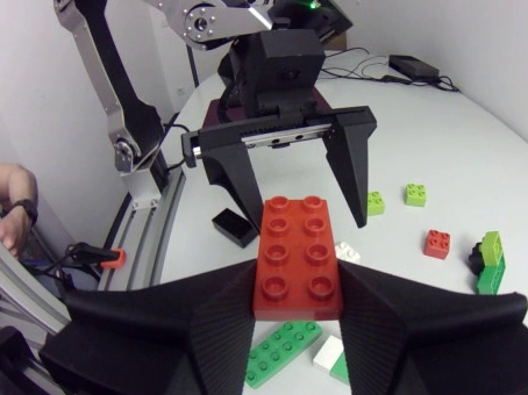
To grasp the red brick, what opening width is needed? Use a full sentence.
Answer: The real width of the red brick is roughly 0.031 meters.
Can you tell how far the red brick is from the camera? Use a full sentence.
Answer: The range from the camera to the red brick is 0.103 meters.
